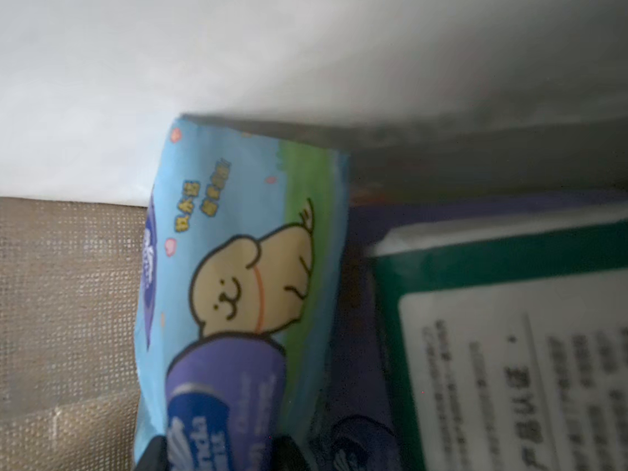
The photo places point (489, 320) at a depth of 8.2 centimeters.
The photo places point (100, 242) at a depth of 14.0 centimeters.
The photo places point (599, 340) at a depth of 7.9 centimeters.
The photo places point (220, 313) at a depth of 7.1 centimeters.
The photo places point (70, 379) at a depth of 12.7 centimeters.
